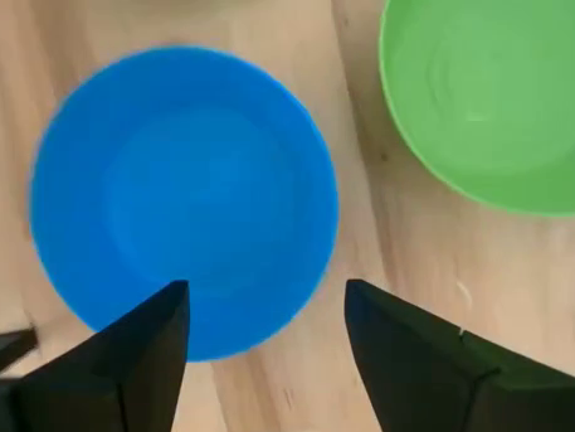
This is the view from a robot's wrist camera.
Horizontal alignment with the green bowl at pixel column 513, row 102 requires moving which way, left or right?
Right.
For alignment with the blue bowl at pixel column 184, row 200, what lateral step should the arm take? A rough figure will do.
3 cm left, more or less.
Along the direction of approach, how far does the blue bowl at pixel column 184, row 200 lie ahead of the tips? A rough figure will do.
Close to 9 cm.
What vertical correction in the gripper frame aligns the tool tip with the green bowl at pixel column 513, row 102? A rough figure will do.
You'd move 5 cm up.
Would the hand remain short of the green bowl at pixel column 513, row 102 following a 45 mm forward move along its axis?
yep
